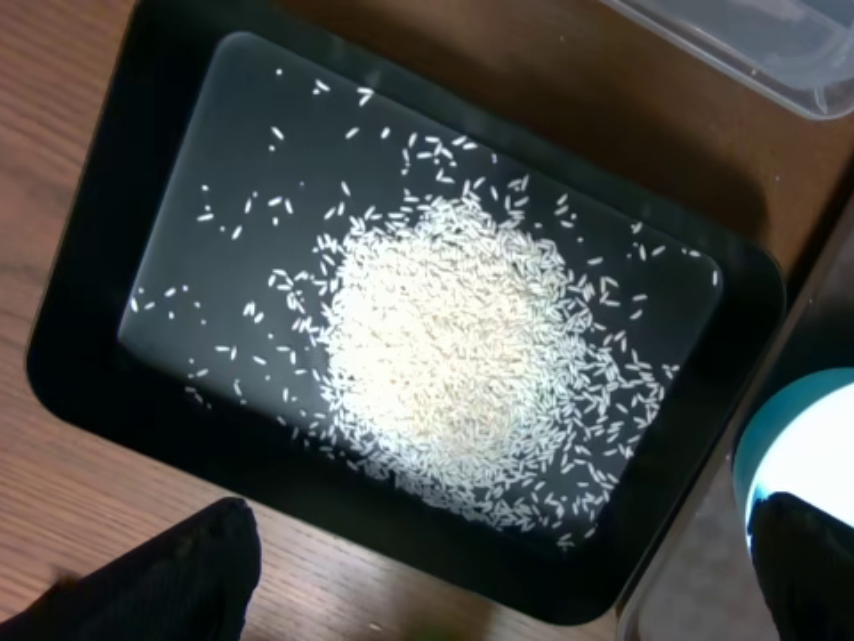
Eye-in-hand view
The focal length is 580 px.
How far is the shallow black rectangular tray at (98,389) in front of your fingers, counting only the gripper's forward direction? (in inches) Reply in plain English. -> In the gripper's forward direction, the gap from the tips to the shallow black rectangular tray at (98,389) measures 5.8 in.
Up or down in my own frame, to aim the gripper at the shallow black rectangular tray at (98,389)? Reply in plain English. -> To aim directly at the shallow black rectangular tray at (98,389), the end effector must shift, in its own frame, down.
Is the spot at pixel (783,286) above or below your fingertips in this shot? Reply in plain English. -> In the shot, the spot at pixel (783,286) is above the fingertips.
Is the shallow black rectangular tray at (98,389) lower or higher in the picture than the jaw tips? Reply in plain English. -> In the picture, the shallow black rectangular tray at (98,389) appears higher than the jaw tips.
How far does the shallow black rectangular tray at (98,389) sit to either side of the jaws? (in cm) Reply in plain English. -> The lateral shift required before the jaws line up with the shallow black rectangular tray at (98,389) is 18.2 cm left.
